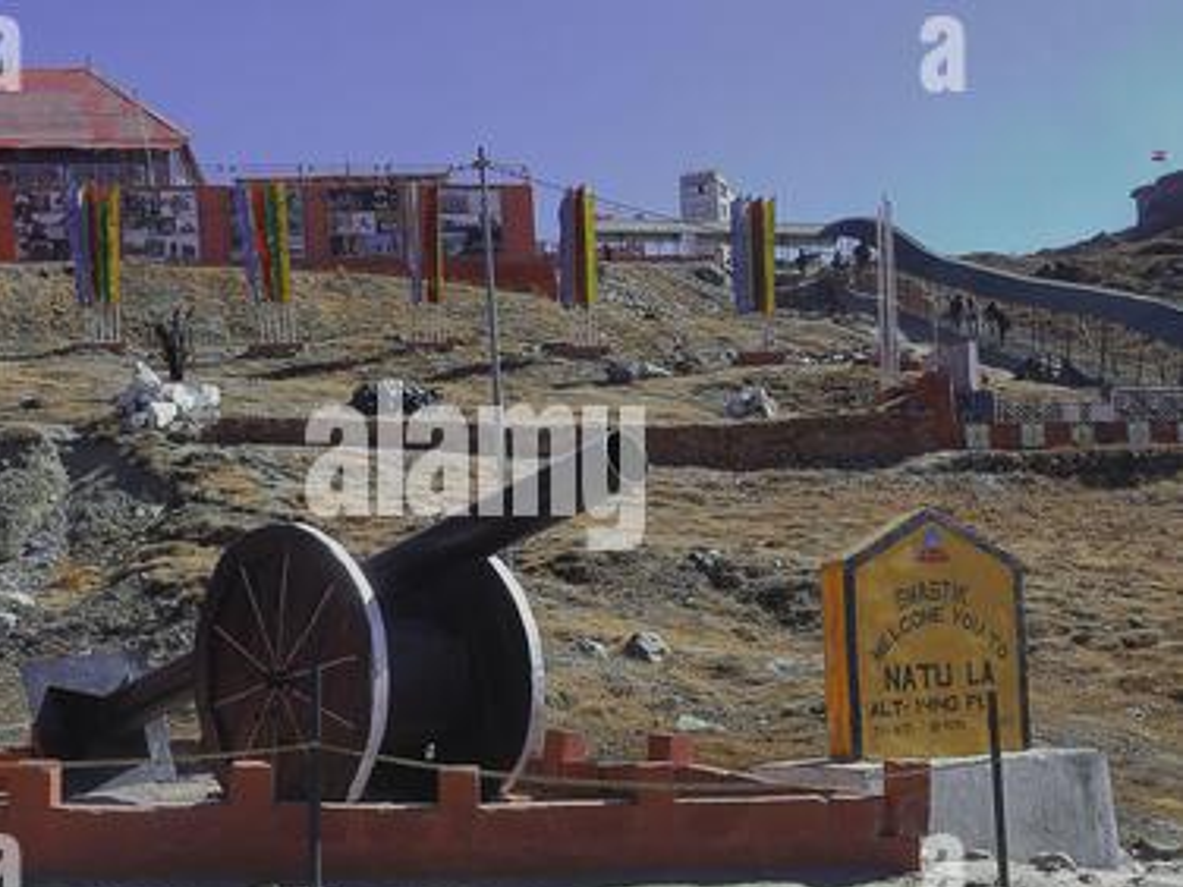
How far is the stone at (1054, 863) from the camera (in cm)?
1416.0
